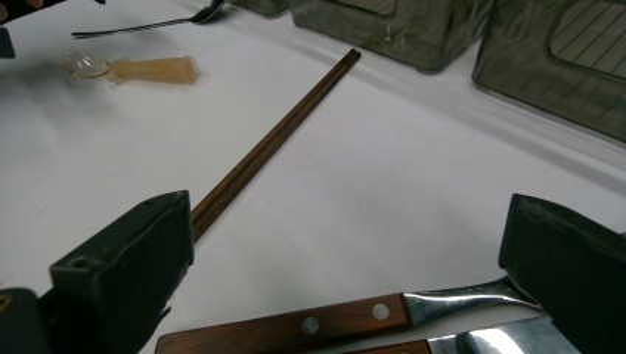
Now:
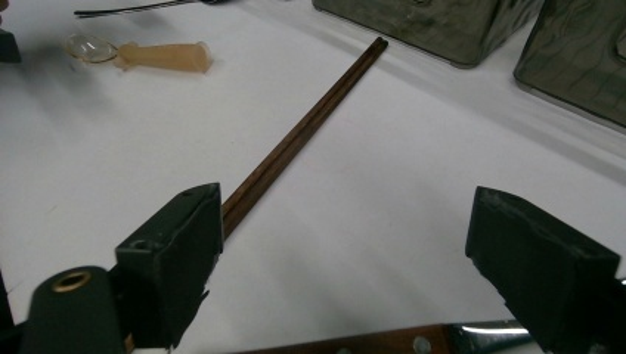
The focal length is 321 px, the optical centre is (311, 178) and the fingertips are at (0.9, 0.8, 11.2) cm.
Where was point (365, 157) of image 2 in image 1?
[337, 153]
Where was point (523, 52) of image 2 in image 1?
[477, 58]
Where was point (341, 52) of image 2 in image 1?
[318, 63]
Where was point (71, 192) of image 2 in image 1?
[63, 193]
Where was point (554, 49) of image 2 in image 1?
[505, 55]
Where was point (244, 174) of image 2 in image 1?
[225, 171]
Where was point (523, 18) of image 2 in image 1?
[481, 28]
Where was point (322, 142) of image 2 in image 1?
[298, 141]
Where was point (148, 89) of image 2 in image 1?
[139, 100]
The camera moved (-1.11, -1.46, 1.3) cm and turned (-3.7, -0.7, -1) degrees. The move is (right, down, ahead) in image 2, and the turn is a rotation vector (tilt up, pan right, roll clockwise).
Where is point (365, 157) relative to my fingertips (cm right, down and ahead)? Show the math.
Match in image 1: (337, 153)
Lens distortion: small
Without the rotation = (337, 153) rotated by (3.7, 0.7, 1) degrees = (342, 132)
Parallax in y = 132 − 157 = -25 px
Pixels from centre = 132 − 178 = -46 px
Depth = (focal length × move down − pixels from centre × move ahead) / parallax = (321 × (-1.46) − (-46) × 1.3) / (-25) = (-468.66 − (-59.8)) / (-25) = -408.86 / (-25) = 16.4 cm
Right of the camera = (x − centre x) × depth / focal length = (365 − 311) × 16.4 / 321 = 2.8 cm
Down from the camera = (y − centre y) × depth / focal length = (157 − 178) × 16.4 / 321 = -1.1 cm
From the fingertips = (right, down, depth) − fingertips = (2.8, -1.1, 16.4) − (0.9, 0.8, 11.2) = (1.9, -1.9, 5.2) cm
Would closing now pinch that exact spot? no
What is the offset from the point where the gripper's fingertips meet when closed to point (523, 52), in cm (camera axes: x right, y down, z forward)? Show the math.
Match in image 1: (477, 58)
Lens distortion: small
Without the rotation = (477, 58) rotated by (3.7, 0.7, 1) degrees = (489, 36)
Parallax in x = 489 − 523 = -34 px
Pixels from centre = 489 − 311 = 178 px
Depth = (focal length × move right − pixels from centre × move ahead) / parallax = (321 × (-1.11) − 178 × 1.3) / (-34) = (-356.31 − 231.4) / (-34) = -587.71 / (-34) = 17.3 cm
Right of the camera = (x − centre x) × depth / focal length = (523 − 311) × 17.3 / 321 = 11.4 cm
Down from the camera = (y − centre y) × depth / focal length = (52 − 178) × 17.3 / 321 = -6.8 cm
From the fingertips = (right, down, depth) − fingertips = (11.4, -6.8, 17.3) − (0.9, 0.8, 11.2) = (10.5, -7.6, 6.1) cm
Would closing now pinch that exact spot? no
